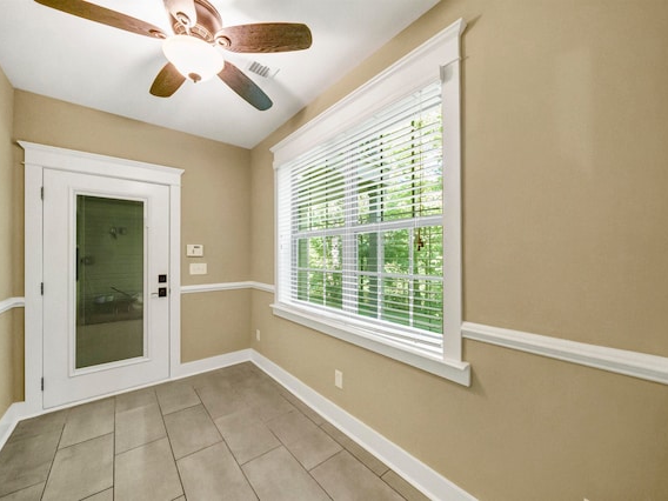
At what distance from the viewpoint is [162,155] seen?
2.90 meters

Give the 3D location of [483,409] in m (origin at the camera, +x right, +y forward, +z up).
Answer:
(0.70, 1.29, -0.74)

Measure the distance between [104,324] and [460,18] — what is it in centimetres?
354

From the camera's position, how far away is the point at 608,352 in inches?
38.2

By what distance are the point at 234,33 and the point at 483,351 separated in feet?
6.37

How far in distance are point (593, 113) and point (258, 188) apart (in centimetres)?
296

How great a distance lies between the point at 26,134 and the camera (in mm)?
2270

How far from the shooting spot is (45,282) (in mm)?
2315

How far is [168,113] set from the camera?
8.58ft

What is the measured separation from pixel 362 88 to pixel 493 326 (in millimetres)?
1636

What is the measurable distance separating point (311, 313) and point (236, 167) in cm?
208

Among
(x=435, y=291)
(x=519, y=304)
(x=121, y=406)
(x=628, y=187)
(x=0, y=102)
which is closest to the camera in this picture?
(x=628, y=187)

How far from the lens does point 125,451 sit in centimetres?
185

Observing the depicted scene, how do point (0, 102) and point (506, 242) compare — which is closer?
point (506, 242)

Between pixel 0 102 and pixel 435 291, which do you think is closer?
pixel 435 291

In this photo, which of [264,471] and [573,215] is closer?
[573,215]

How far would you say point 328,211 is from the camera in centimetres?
228

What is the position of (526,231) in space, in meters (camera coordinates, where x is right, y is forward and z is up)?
(0.81, 1.17, 0.08)

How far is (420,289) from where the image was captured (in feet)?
5.23

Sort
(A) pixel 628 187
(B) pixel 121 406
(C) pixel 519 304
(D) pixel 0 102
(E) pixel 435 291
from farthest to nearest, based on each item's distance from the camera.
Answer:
(B) pixel 121 406, (D) pixel 0 102, (E) pixel 435 291, (C) pixel 519 304, (A) pixel 628 187

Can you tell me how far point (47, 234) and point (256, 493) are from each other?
8.45 ft

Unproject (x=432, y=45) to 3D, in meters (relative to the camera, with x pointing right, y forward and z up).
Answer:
(0.52, 1.45, 1.08)

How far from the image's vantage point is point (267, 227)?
122 inches
